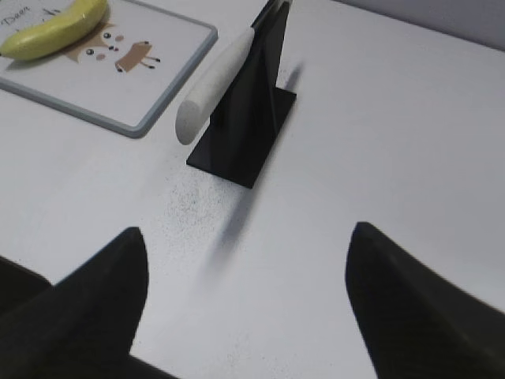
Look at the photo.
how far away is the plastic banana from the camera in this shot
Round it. 47 centimeters.
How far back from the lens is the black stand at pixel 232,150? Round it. 39 centimeters.
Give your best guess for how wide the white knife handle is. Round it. 2 centimeters.
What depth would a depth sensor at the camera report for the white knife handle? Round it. 28 centimeters.
